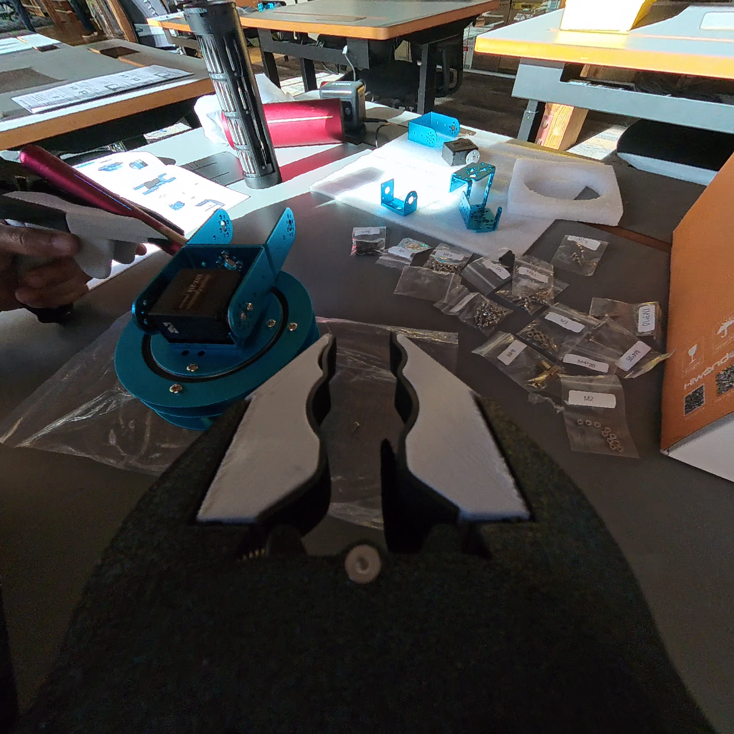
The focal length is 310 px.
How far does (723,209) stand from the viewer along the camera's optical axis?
0.249m

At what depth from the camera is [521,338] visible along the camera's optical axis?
263mm

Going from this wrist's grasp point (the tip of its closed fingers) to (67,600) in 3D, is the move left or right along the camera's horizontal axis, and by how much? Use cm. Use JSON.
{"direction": "left", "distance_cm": 17.1}

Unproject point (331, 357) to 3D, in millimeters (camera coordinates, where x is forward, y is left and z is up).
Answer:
(122, 14, 4)

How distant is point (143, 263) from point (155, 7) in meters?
4.002

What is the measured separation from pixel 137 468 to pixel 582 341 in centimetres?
35.7

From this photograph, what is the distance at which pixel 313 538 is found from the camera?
0.186 m

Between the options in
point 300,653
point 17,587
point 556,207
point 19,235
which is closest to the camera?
point 300,653

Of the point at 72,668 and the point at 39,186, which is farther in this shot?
the point at 39,186

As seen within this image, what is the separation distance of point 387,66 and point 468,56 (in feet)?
10.130

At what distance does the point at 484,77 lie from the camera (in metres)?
3.351

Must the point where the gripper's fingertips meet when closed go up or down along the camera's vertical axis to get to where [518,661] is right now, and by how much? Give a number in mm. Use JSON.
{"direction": "down", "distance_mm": 55}

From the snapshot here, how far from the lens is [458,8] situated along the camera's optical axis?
4.340ft

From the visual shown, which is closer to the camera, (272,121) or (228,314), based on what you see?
(228,314)

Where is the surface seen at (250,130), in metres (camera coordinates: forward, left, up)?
(0.411, 0.156, 0.315)

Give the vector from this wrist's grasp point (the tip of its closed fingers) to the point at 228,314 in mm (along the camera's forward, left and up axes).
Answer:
(7, 71, 12)

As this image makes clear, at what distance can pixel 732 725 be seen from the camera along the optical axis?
0.132 m

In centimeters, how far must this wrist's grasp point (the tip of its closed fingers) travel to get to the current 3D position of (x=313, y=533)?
12.6

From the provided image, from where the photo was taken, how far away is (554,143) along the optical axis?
208.9 cm

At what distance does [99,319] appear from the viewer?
316 mm

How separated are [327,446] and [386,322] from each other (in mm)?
128

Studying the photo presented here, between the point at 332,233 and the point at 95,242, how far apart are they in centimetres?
22.9

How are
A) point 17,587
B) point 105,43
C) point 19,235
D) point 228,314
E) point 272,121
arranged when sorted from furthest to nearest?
1. point 105,43
2. point 272,121
3. point 19,235
4. point 17,587
5. point 228,314

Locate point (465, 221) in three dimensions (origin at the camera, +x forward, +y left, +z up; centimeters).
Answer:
(36.1, -11.6, 17.1)

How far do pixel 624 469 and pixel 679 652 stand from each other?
3.44 inches

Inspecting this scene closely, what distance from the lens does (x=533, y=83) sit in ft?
3.149

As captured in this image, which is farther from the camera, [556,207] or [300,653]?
[556,207]
